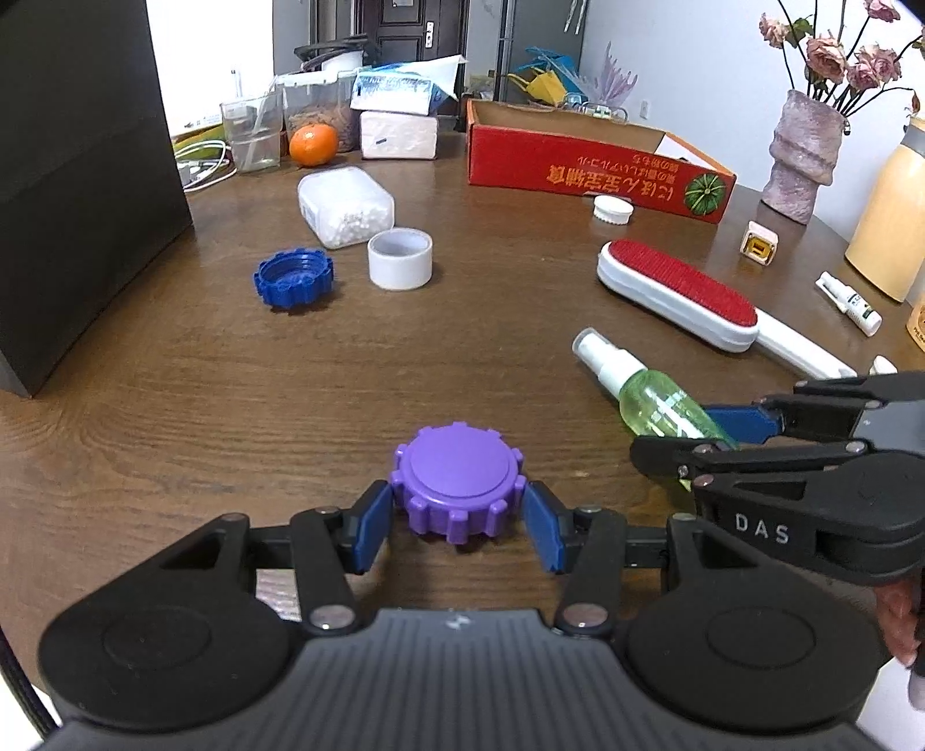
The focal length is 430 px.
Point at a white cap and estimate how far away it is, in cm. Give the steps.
Position in the image: (412, 272)
Endpoints: (368, 259), (432, 259)
Size in pixels = 432 - 368 = 64 px
Actual size ≈ 4.2 cm
Depth = focal length × actual size / size in pixels = 430 × 4.2 / 64 = 28.2 cm
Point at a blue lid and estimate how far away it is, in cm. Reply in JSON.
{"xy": [300, 287], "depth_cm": 25.2}
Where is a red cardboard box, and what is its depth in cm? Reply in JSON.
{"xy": [518, 147], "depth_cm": 40.5}
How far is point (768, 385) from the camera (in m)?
0.25
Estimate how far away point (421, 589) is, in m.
0.15
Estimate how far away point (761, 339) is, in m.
0.26
